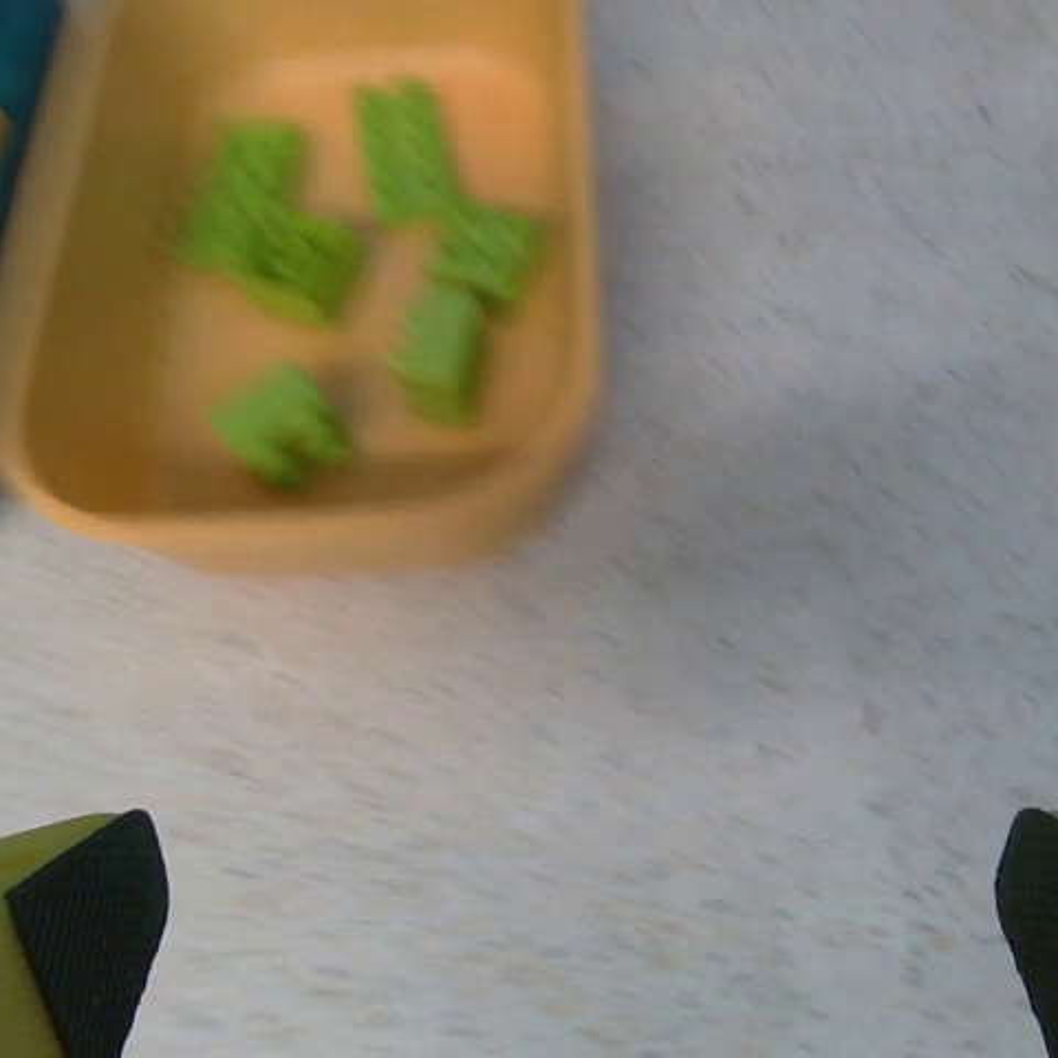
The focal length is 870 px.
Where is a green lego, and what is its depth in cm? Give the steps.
Position in the image: (278, 424)
Edge pixels: (252, 386), (311, 475)
Span in the image = √((311 - 252)² + (475 - 386)²) = 107 px
Actual span ≈ 3.4 cm
Distance from the camera = focal length × actual span / span in the image = 870 × 3.4 / 107 = 27.6 cm
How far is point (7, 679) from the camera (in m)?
0.27
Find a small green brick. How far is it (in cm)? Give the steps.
Position in the image: (488, 252)
Edge pixels: (446, 231), (530, 270)
Span in the image = √((530 - 446)² + (270 - 231)²) = 93 px
Actual span ≈ 3.2 cm
Distance from the camera = focal length × actual span / span in the image = 870 × 3.2 / 93 = 29.9 cm
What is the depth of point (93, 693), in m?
0.26
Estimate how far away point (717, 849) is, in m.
0.24
